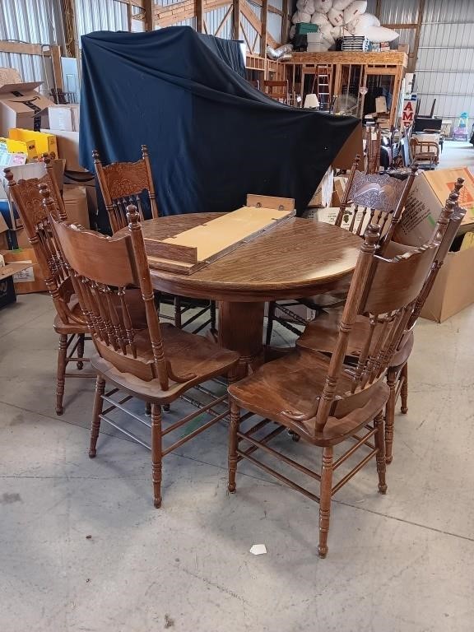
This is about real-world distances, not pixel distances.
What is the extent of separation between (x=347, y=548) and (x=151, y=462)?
0.81m

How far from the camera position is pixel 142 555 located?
64.6 inches

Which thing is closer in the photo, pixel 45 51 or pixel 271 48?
pixel 45 51

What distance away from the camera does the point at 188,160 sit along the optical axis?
3240 millimetres

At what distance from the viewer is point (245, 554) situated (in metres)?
1.65

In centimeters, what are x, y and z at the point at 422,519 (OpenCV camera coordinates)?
(68, 74, 180)

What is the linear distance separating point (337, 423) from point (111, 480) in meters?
0.95

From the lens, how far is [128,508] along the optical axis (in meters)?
1.82

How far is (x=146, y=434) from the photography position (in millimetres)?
2248

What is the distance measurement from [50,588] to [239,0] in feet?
34.6

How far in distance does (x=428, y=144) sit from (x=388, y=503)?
8.55 metres

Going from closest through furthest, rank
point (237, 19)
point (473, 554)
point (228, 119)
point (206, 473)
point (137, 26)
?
1. point (473, 554)
2. point (206, 473)
3. point (228, 119)
4. point (137, 26)
5. point (237, 19)

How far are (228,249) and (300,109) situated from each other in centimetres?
162

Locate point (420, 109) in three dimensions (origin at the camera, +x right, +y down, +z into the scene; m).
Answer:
(5.78, -6.53, 15.59)

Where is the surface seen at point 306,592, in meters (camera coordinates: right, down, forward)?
(0.22, 0.86, 1.53)

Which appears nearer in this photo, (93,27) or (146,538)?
(146,538)

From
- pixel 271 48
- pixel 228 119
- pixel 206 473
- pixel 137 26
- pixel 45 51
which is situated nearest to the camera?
pixel 206 473

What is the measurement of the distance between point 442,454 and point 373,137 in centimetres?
325

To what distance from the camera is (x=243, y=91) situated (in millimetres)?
3234

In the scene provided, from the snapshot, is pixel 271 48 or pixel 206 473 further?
pixel 271 48

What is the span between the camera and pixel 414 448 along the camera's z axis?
2172 millimetres

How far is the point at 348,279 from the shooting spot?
195cm

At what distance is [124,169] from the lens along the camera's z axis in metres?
2.73
